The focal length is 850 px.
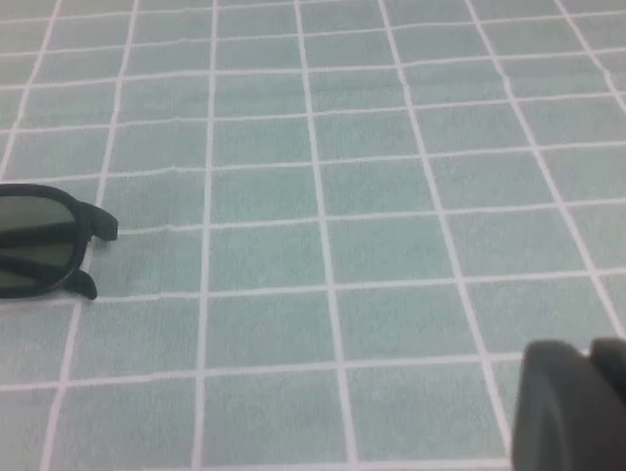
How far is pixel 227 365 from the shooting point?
311 mm

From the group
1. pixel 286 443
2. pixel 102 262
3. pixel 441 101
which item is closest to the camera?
pixel 286 443

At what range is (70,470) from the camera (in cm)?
27.8

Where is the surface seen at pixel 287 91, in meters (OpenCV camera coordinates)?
(-0.014, -0.077, 0.457)

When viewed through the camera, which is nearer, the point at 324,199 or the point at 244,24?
the point at 324,199

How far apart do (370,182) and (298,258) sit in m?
0.060

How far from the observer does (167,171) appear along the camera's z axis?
406mm

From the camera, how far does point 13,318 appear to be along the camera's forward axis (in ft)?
1.094

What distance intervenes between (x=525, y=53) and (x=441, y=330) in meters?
0.215

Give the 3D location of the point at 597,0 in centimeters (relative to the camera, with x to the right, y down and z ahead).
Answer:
(16.7, -13.8, 51.9)

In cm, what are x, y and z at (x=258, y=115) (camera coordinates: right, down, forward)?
(-2.8, -6.2, 44.0)

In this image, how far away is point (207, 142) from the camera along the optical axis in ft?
1.392

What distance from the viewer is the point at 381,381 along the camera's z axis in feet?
0.995

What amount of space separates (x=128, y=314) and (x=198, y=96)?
0.544 ft

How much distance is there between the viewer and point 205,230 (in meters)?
0.371

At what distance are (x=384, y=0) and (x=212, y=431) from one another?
33.4cm

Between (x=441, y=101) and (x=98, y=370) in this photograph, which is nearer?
(x=98, y=370)

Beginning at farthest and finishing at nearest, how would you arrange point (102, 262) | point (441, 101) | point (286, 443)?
point (441, 101), point (102, 262), point (286, 443)

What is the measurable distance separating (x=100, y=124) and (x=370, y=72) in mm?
149

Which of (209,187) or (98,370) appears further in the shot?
(209,187)

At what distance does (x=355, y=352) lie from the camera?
31.4 cm

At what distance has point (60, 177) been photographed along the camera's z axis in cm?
40.7

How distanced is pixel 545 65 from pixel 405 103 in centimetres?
8.2
